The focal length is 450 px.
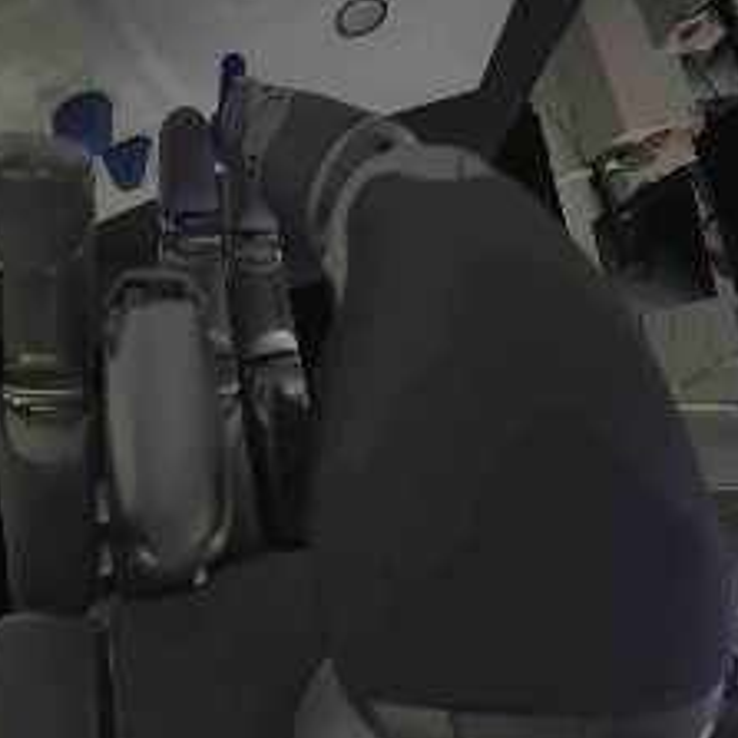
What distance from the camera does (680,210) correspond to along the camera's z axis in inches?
50.91

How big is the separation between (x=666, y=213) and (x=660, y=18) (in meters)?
0.712

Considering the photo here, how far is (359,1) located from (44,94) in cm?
12.8

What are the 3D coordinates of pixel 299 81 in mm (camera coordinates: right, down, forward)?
(-32, -107, 188)

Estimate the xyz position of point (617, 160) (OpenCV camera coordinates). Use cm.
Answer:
(96.1, -60.4, 147.9)

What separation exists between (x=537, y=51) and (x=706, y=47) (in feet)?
3.558

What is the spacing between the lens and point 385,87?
0.727ft

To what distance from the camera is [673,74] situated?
1273 mm

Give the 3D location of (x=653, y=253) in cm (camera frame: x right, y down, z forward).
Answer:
(100.4, -29.2, 136.9)

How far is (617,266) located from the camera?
1421 mm

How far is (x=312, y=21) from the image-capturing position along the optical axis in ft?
0.492

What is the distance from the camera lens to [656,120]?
1.229 metres

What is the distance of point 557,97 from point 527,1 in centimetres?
139.0

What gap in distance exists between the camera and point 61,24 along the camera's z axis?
106mm

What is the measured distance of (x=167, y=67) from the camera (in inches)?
5.75

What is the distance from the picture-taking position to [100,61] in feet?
0.420

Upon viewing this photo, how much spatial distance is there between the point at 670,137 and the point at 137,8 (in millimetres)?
1795
